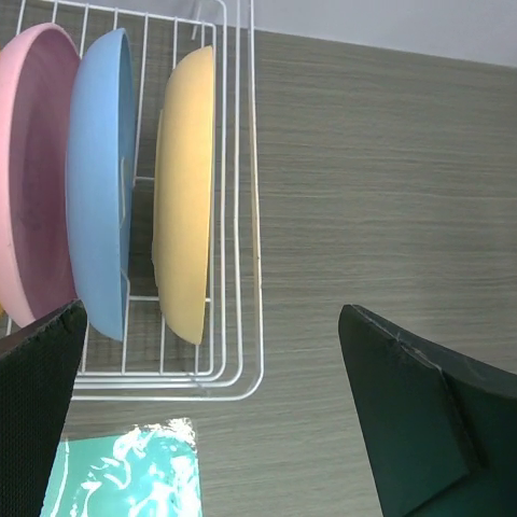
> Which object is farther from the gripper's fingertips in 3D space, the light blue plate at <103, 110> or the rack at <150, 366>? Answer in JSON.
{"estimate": "rack"}
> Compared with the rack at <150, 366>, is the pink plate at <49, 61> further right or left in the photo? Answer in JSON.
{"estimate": "left"}
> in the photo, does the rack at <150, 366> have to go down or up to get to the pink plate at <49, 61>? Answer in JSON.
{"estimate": "up"}
